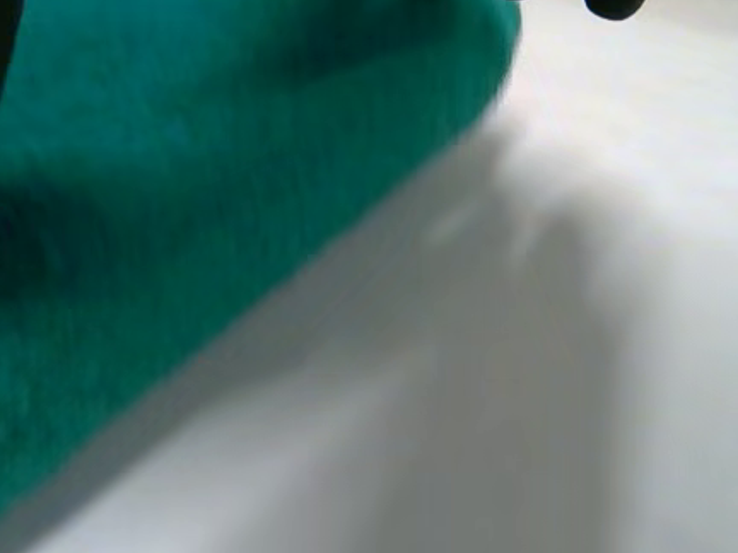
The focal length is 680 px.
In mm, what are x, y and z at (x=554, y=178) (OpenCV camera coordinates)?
(62, -34, 233)

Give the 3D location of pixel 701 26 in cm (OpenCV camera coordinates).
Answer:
(21.0, -15.9, 43.6)

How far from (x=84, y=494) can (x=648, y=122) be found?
25.6 centimetres

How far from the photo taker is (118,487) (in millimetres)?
122

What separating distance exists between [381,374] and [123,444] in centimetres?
5.6

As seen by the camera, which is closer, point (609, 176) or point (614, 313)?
point (614, 313)

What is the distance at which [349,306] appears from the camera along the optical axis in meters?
0.169

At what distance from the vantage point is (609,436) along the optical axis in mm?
144

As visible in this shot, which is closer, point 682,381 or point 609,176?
point 682,381

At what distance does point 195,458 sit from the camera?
0.422 feet

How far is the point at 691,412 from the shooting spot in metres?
0.151

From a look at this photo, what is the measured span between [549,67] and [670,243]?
159 mm

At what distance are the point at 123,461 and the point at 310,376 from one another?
4.2cm

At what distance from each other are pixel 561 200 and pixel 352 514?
134 mm

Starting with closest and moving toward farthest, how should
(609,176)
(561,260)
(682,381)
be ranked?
(682,381) < (561,260) < (609,176)

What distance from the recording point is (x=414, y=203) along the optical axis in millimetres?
211

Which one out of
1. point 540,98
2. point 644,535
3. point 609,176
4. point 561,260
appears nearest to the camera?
point 644,535

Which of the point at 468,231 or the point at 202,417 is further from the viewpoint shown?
the point at 468,231

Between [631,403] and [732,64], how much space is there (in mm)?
291

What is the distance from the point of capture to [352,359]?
154 millimetres

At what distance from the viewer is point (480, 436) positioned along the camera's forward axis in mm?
141

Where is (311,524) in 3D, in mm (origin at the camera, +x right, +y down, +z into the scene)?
(-10, 43, 121)

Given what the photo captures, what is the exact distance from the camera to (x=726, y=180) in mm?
245
